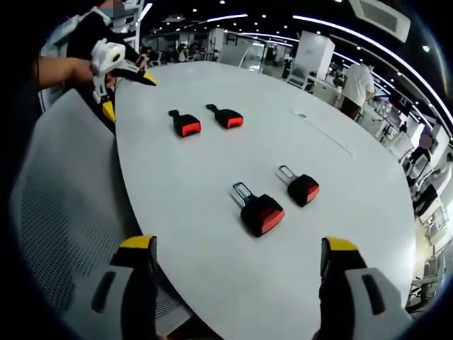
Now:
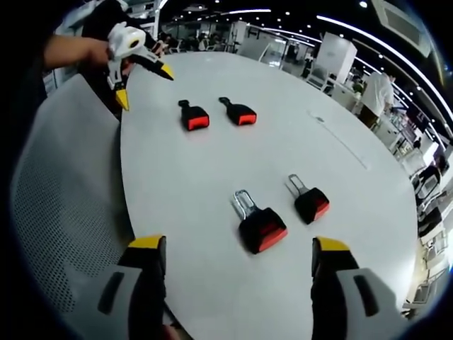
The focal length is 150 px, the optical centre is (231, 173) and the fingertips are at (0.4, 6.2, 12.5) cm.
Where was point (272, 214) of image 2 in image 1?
[269, 199]
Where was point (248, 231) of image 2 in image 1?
[249, 217]
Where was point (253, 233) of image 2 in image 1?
[253, 218]
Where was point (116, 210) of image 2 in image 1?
[121, 215]
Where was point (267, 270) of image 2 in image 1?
[270, 250]
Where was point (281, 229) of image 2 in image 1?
[278, 211]
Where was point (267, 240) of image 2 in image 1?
[267, 221]
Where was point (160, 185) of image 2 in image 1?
[162, 186]
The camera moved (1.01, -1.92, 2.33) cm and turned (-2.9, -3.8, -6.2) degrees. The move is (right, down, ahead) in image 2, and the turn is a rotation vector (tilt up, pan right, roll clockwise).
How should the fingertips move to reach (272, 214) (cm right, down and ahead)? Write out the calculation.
Same point in image 1: (269, 199)
Lens distortion: too large to triangulate
Depth ≈ 17.6 cm
Right of the camera ≈ 5.1 cm
Down from the camera ≈ 5.1 cm
Offset = (right, down, depth) - fingertips = (5.1, 5.1, 17.6) - (0.4, 6.2, 12.5) = (4.7, -1.1, 5.1) cm
If I closed now, would that point be between the fingertips? no
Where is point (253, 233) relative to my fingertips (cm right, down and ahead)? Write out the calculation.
Same point in image 1: (253, 218)
Lens distortion: too large to triangulate
Depth ≈ 16.1 cm
Right of the camera ≈ 2.5 cm
Down from the camera ≈ 6.9 cm
Offset = (right, down, depth) - fingertips = (2.5, 6.9, 16.1) - (0.4, 6.2, 12.5) = (2.1, 0.7, 3.6) cm
If I closed now, would that point be between the fingertips? no
